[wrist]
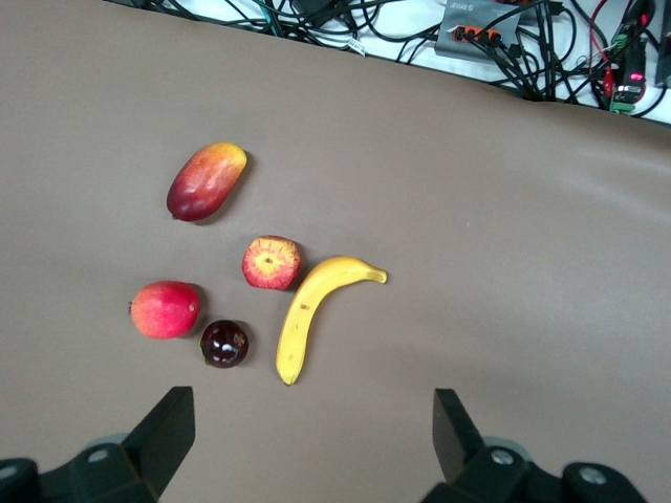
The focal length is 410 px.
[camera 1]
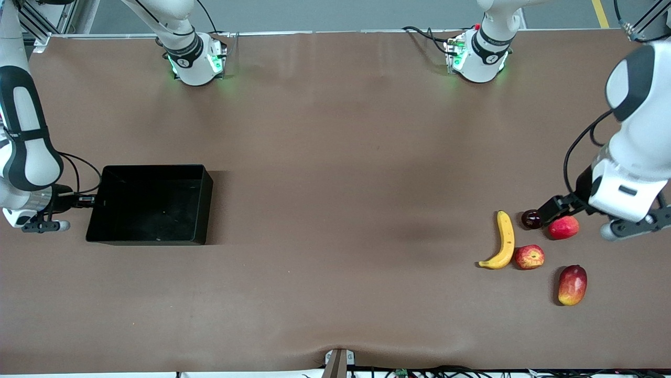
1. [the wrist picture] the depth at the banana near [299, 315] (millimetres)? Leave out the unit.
508
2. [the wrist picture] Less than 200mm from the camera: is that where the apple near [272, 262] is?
No
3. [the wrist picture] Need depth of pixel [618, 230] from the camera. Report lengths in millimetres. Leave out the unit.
526
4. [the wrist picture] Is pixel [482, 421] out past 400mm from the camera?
Yes
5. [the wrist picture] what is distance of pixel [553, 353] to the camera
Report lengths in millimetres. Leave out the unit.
527
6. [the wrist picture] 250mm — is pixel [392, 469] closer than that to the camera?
No
